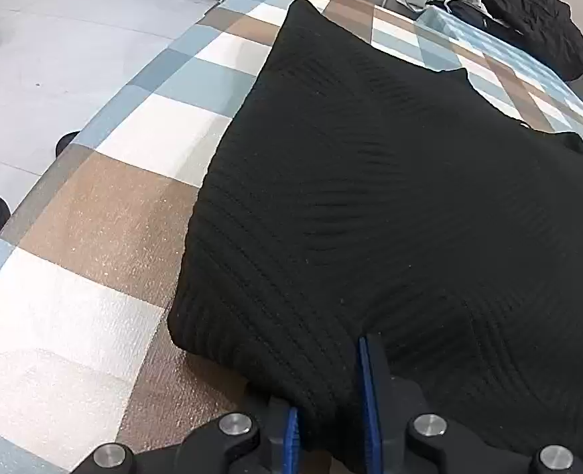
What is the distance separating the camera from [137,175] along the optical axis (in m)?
0.191

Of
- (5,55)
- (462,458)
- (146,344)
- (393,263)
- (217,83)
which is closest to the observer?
(462,458)

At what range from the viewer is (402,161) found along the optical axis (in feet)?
0.757

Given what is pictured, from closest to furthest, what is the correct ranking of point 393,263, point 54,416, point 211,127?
1. point 54,416
2. point 393,263
3. point 211,127

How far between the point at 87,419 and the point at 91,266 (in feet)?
0.203

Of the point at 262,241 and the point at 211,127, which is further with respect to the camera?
the point at 211,127

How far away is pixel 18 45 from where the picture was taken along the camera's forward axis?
116.6 cm

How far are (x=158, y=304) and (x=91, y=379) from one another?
40 mm

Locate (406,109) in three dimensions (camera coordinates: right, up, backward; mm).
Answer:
(84, 95, -288)

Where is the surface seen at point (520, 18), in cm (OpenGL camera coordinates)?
(110.5, 109.6, -160.9)

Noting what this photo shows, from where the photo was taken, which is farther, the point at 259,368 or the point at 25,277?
the point at 25,277

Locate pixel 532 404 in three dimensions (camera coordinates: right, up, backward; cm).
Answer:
(10.7, -7.7, -15.3)

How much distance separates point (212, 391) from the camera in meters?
0.131

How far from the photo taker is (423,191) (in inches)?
8.56

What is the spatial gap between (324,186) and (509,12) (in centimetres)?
205.9

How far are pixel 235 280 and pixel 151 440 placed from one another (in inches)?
2.29

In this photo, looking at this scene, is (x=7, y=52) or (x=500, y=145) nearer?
(x=500, y=145)

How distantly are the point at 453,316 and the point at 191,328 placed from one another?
109 mm

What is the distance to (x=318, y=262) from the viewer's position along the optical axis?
0.508ft

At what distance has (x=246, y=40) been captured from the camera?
13.66 inches

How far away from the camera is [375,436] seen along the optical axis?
8.1 centimetres

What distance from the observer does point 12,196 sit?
0.758 metres

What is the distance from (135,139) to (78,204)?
57mm
